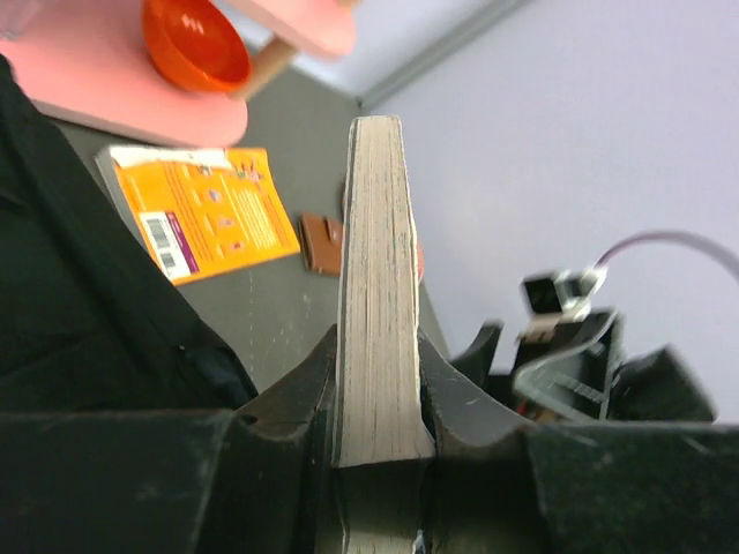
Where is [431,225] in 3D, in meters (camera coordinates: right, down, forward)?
(0.107, -0.100, 0.864)

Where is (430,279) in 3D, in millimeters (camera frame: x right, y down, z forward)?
(105, 4, 869)

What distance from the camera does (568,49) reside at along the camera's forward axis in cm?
72.9

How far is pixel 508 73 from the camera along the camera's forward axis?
781 mm

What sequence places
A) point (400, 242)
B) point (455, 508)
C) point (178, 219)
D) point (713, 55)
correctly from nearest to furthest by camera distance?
point (455, 508) → point (400, 242) → point (178, 219) → point (713, 55)

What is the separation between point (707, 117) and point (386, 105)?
54.1 cm

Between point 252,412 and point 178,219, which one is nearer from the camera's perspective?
point 252,412

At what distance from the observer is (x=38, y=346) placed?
24.3 cm

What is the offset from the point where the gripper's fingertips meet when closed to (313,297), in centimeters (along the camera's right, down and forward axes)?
(-7.7, 0.5, 40.7)

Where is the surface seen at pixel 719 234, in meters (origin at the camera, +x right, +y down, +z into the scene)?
(0.493, -0.061, 0.638)

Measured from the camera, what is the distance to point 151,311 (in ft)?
1.008

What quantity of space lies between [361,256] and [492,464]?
0.215 feet

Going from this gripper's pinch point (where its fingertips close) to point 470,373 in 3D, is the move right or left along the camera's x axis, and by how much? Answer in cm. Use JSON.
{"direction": "right", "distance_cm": 8.7}

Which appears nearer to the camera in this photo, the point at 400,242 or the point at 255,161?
the point at 400,242

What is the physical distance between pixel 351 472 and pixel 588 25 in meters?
0.844

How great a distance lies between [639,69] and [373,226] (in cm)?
76.1

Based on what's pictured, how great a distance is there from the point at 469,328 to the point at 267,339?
1.516ft

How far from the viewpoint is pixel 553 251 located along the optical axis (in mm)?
753

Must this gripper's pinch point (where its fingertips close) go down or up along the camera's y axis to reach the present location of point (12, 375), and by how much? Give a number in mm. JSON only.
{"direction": "down", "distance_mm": 31}

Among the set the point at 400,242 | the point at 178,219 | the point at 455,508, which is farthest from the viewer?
the point at 178,219

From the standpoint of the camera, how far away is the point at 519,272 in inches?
30.81

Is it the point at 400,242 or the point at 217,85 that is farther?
the point at 217,85

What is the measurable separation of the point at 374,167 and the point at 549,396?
10.21 inches

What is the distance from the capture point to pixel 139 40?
1.428 ft

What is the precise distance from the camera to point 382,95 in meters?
0.903

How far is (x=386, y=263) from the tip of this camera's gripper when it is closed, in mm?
51

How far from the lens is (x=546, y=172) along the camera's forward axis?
75.4 cm
